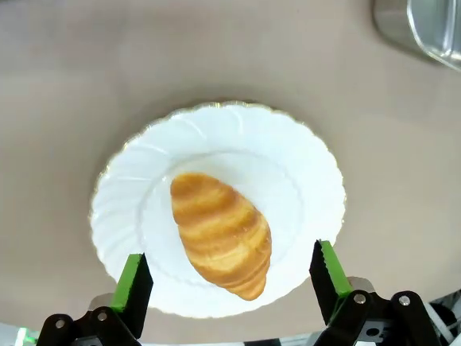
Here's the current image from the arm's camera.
I'm about to grab the bread. How wide is it? Reply in plain English.
Approximately 2.6 inches.
